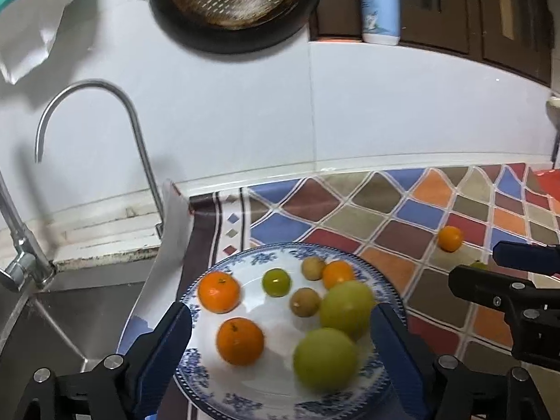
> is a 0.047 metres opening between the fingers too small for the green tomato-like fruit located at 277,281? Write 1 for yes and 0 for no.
0
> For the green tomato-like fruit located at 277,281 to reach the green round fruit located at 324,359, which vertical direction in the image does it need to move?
down
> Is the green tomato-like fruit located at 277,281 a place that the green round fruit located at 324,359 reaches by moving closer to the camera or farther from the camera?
farther
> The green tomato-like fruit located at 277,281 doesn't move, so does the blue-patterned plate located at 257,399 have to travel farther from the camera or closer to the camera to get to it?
farther
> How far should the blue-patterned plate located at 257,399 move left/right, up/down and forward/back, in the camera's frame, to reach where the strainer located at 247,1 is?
left: 0.02 metres, up: 0.40 metres and forward: 0.06 metres
